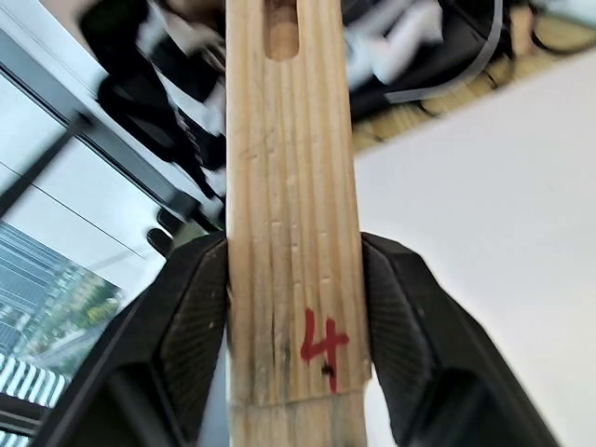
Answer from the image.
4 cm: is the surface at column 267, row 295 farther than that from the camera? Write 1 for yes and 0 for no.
1
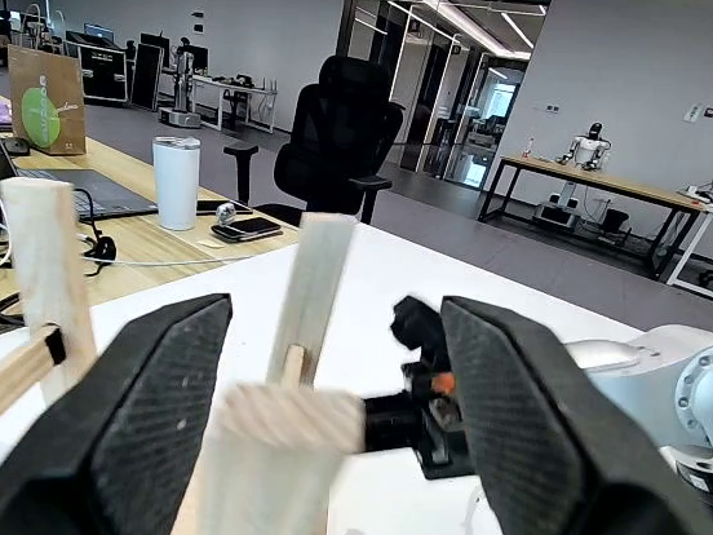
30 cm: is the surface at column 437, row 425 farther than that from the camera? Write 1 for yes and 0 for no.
0
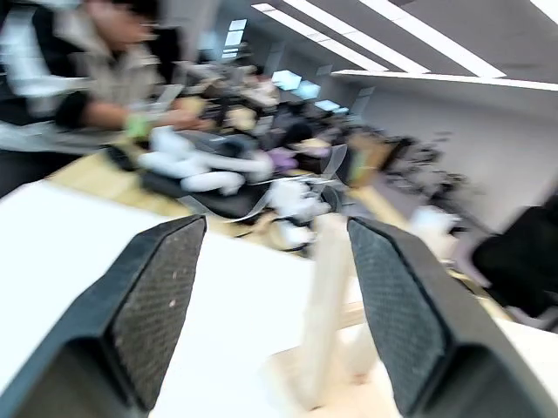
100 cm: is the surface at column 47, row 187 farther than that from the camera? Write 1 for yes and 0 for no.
0
